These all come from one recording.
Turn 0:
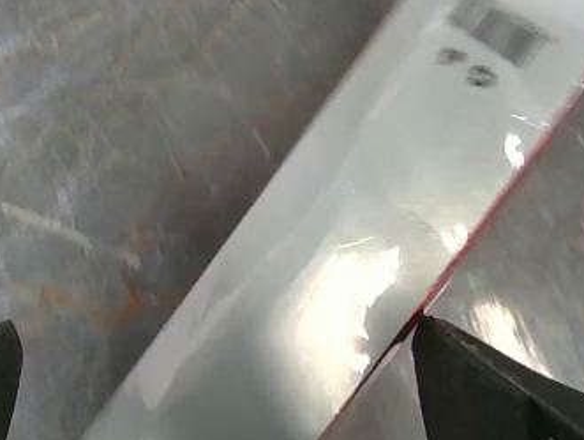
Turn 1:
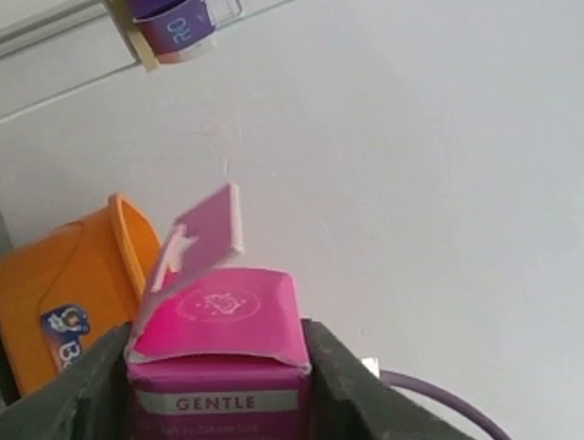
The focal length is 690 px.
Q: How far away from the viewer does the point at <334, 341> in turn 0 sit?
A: about 13.3 cm
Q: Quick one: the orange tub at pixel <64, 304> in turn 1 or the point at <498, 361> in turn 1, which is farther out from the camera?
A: the point at <498, 361> in turn 1
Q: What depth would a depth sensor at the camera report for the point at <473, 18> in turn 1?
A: about 95.3 cm
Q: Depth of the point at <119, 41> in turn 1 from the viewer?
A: about 92.3 cm
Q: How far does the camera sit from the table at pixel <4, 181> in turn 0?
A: about 20.3 cm
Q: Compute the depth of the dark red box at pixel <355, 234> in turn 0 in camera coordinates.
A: about 13.6 cm
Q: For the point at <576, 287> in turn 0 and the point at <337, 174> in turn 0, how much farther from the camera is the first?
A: about 5.5 cm
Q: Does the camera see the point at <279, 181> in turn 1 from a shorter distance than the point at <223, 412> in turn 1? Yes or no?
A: no
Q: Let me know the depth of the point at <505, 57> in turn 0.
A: about 13.9 cm
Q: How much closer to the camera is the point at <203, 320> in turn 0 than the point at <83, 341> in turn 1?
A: 47.9 cm
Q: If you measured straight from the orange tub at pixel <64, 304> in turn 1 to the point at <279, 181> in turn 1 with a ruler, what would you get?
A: about 37.0 cm
